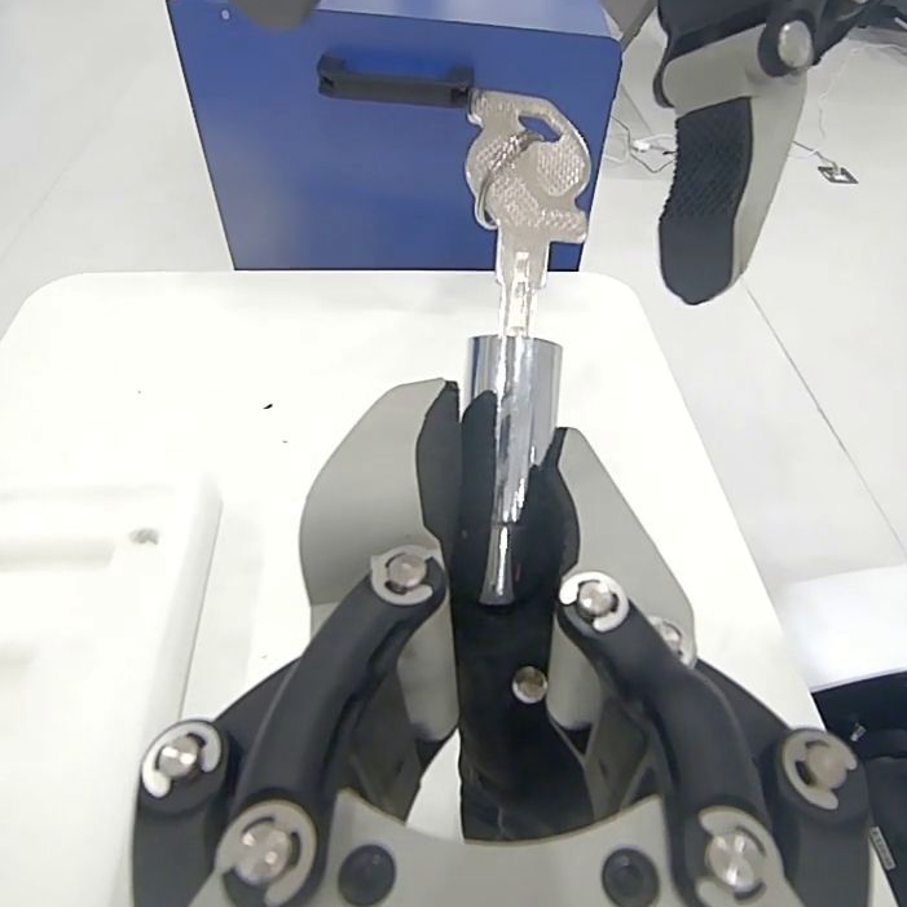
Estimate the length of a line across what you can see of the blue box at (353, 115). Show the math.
True span ≈ 41.5 cm
Endpoints: (203, 147), (619, 60)
Span in pixels = √((619 - 203)² + (147 - 60)²) = 425 px
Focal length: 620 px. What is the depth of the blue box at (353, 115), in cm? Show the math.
Depth = focal length · true span / span in pixels = 620 · 41.5 / 425 = 60.5 cm
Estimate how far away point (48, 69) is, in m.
2.299
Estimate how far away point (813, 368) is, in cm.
155.1
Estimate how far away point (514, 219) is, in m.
0.127
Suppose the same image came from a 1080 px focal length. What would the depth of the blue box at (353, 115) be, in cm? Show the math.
Depth = focal length · true span / span in pixels = 1080 · 41.5 / 425 = 105.5 cm
